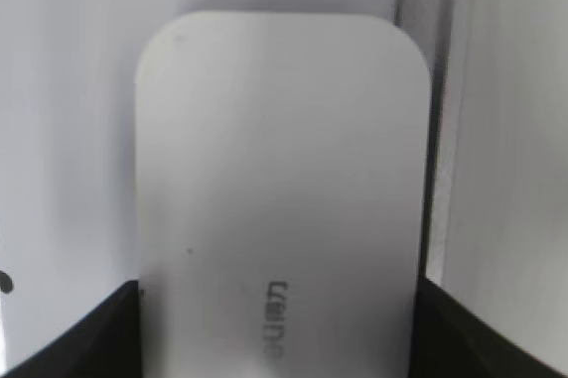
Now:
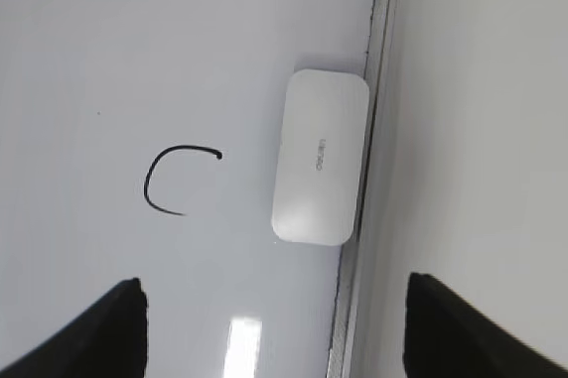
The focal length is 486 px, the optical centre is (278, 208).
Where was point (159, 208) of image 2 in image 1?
out of view
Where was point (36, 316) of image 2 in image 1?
out of view
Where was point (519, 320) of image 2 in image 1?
out of view
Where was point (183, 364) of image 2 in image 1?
out of view
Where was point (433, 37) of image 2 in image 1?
out of view
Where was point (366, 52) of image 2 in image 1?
out of view
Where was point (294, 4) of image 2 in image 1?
out of view
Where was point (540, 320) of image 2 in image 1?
out of view
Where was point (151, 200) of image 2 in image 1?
out of view
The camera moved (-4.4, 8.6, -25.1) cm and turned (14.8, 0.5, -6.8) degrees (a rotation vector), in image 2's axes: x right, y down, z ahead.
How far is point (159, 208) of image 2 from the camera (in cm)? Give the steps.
Same point in image 1: out of view, so can't triangulate
Estimated depth ~ 39.0 cm
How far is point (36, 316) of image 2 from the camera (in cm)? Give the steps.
Same point in image 1: out of view, so can't triangulate
Estimated depth ~ 39.0 cm
